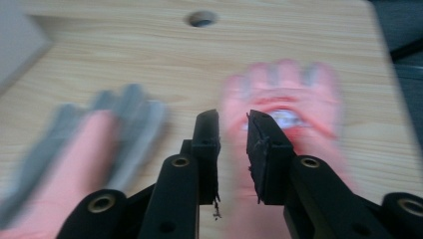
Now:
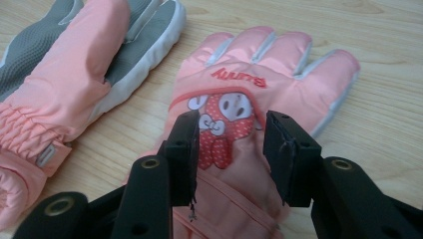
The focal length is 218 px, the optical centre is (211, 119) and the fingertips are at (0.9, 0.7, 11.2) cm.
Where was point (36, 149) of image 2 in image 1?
out of view
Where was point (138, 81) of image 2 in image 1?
[134, 179]
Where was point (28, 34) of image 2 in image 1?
[35, 154]
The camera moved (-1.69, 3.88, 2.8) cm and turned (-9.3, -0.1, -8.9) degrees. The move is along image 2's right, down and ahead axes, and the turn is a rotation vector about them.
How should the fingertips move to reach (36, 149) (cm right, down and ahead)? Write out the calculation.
Same point in image 1: out of view, so can't triangulate
Depth: about 12.1 cm
Right of the camera = (x - centre x) * depth / focal length = (36 - 211) * 12.1 / 218 = -9.7 cm
Down from the camera = (y - centre y) * depth / focal length = (149 - 119) * 12.1 / 218 = 1.7 cm
From the fingertips = (right, down, depth) - fingertips = (-9.7, 1.7, 12.1) - (0.9, 0.7, 11.2) = (-10.6, 1.0, 0.9) cm
Between the fingers? no
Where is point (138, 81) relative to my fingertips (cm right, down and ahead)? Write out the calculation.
Same point in image 1: (134, 179)
Lens distortion: small
Corrected for the turn = (134, 179) rotated by (9.3, 0.1, 8.9) degrees = (131, 130)
Parallax in y = 130 - 81 = 49 px
Pixels from centre = 130 - 119 = 11 px
Depth = (focal length * move down - pixels from centre * move ahead) / parallax = (218 * 3.88 - 11 * 2.8) / 49 = (845.84 - 30.8) / 49 = 815.04 / 49 = 16.6 cm
Right of the camera = (x - centre x) * depth / focal length = (138 - 211) * 16.6 / 218 = -5.6 cm
Down from the camera = (y - centre y) * depth / focal length = (81 - 119) * 16.6 / 218 = -2.9 cm
From the fingertips = (right, down, depth) - fingertips = (-5.6, -2.9, 16.6) - (0.9, 0.7, 11.2) = (-6.5, -3.6, 5.4) cm
Between the fingers? no
